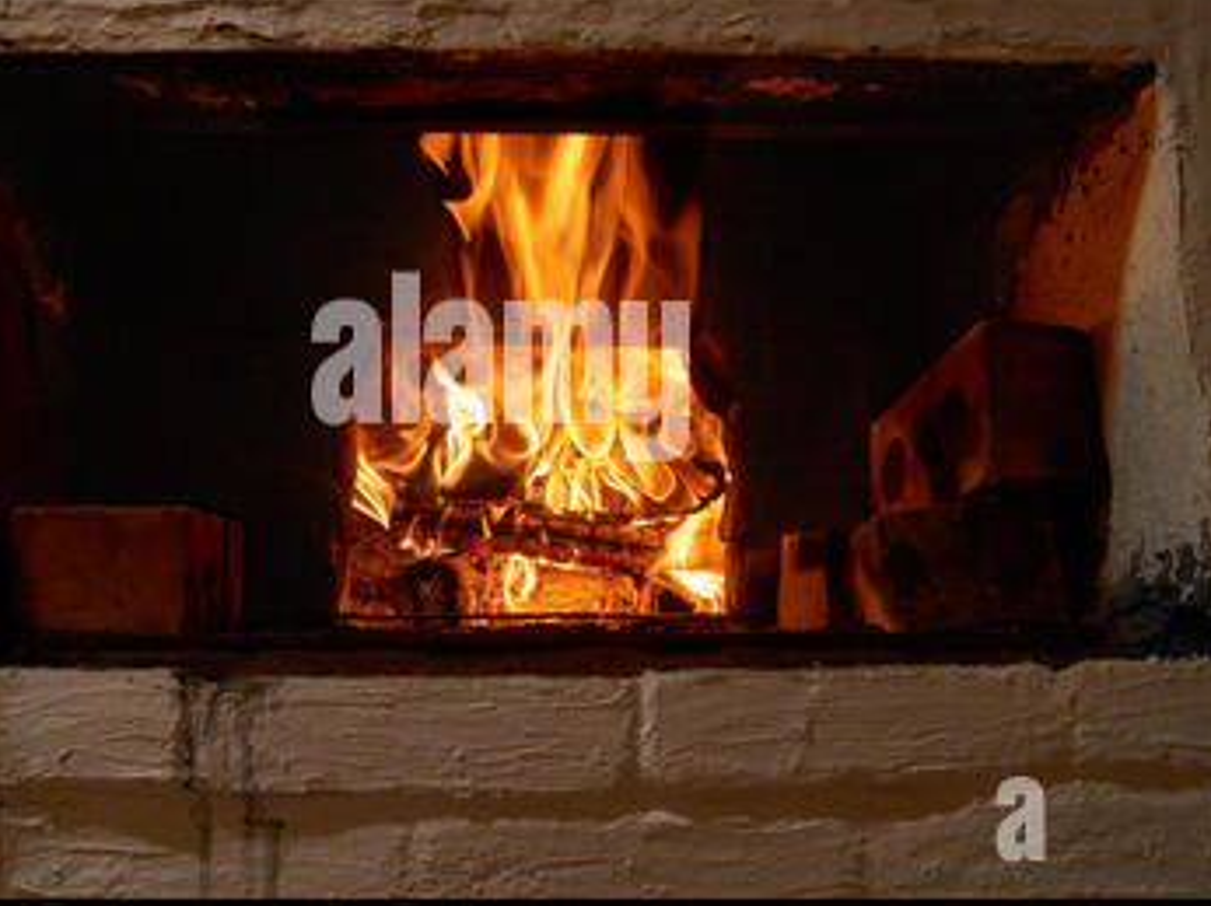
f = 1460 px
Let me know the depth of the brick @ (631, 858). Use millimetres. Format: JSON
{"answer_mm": 744}

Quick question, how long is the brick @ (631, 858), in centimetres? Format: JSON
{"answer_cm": 22.6}

